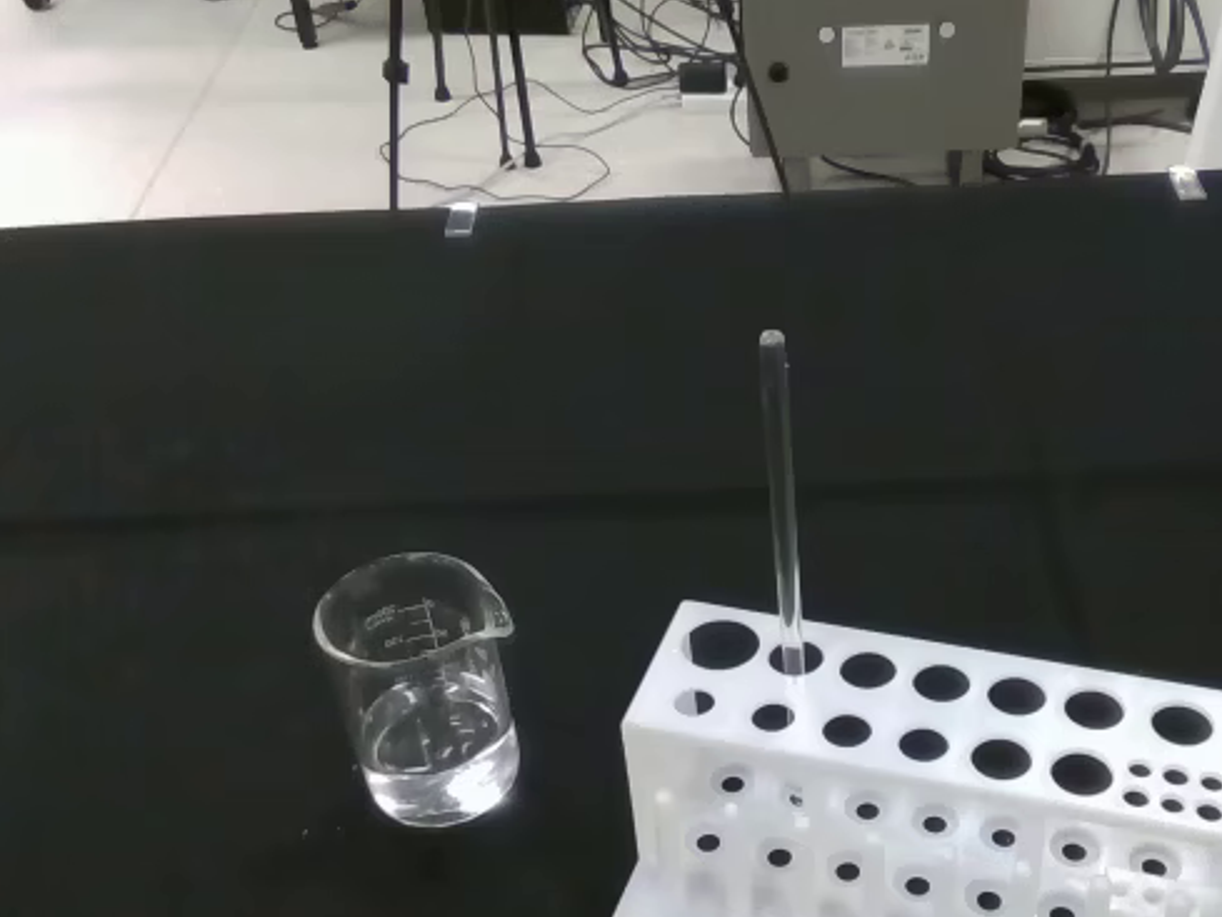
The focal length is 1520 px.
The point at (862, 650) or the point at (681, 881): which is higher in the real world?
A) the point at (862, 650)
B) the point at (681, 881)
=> A
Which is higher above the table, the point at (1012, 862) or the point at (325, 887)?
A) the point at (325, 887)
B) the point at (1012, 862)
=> B
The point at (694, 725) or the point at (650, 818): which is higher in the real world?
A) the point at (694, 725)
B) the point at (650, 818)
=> A
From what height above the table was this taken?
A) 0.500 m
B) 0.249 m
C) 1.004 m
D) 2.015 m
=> A
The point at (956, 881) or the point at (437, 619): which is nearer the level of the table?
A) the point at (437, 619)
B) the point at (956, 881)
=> B
